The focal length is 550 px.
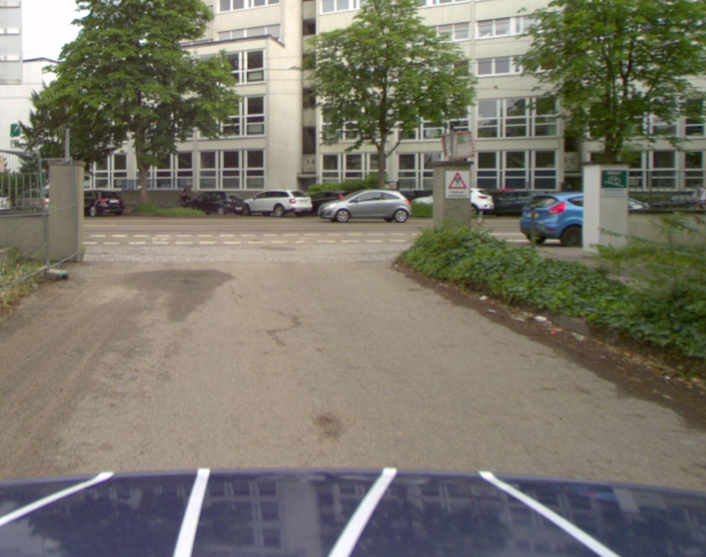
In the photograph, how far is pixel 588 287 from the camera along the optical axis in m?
7.03

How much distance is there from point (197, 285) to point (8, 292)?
2910 millimetres

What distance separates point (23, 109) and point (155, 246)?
3318 cm

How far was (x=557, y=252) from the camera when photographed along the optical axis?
50.0 ft

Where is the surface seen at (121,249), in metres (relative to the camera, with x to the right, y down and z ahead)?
(-6.55, -0.71, 14.72)

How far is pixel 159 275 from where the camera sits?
9386mm

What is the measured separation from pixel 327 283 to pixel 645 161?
41.7 meters

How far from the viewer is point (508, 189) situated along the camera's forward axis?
41.6m

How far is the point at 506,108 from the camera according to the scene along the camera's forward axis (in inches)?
1655

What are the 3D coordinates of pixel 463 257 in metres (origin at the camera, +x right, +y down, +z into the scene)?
(1.50, -0.35, 8.85)

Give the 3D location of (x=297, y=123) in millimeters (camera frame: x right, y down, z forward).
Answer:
(-4370, -12078, 42662)

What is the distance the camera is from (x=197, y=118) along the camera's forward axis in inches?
1059

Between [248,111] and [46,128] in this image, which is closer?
[46,128]

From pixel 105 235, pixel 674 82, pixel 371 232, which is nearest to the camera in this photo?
pixel 105 235

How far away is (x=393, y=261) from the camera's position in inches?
491

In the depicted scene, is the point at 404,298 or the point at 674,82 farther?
the point at 674,82

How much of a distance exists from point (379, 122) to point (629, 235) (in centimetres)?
2251

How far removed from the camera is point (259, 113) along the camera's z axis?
44225 mm

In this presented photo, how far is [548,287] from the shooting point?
23.6 feet

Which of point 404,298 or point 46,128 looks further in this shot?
point 46,128

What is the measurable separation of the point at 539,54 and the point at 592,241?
26.0 meters

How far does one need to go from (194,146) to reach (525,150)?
23.4 meters

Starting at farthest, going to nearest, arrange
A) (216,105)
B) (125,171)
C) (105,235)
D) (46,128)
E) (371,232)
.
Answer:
(125,171)
(46,128)
(216,105)
(371,232)
(105,235)
